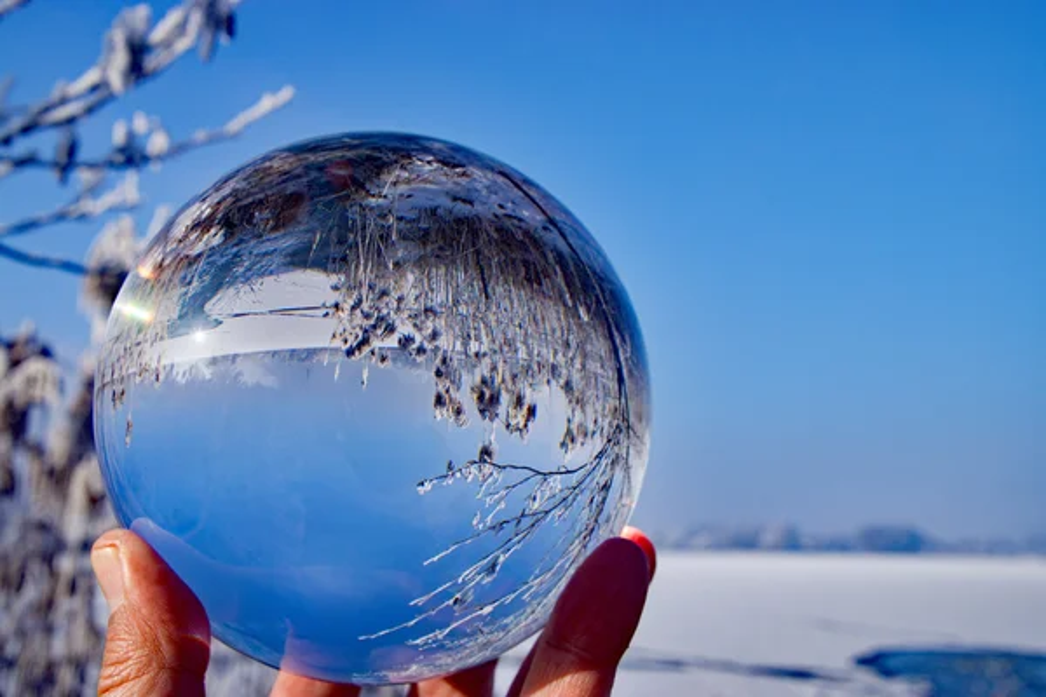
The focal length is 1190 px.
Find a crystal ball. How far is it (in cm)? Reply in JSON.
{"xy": [372, 406], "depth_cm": 16.2}
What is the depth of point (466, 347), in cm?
16.7
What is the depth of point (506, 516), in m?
0.171
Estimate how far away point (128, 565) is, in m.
0.181
